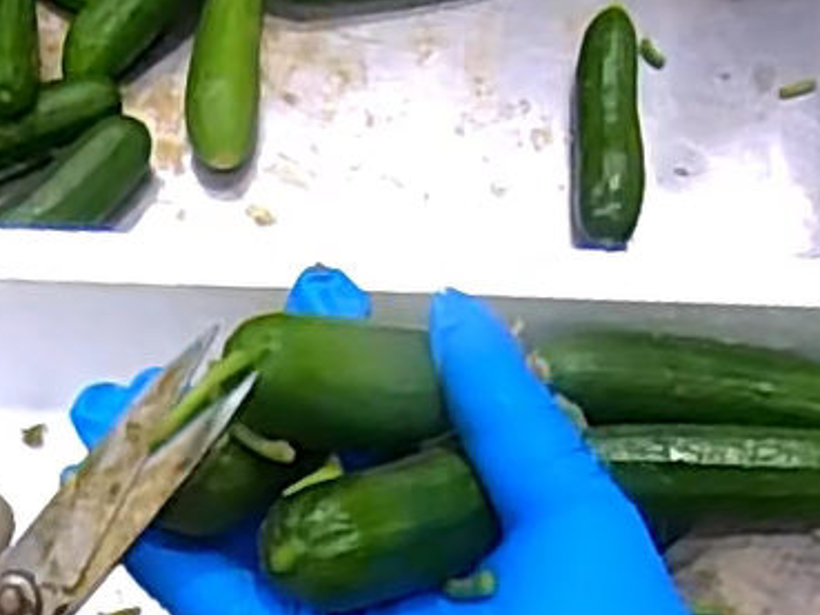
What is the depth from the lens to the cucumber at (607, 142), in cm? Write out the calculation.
Edge pixels: (608, 6), (607, 249)
True size across the view ≈ 10.8 cm
Apparent size = √((608 - 607)² + (249 - 6)²) = 243 px
Focal length ≈ 1330 px
Depth = focal length × true size / apparent size = 1330 × 10.8 / 243 = 59.1 cm
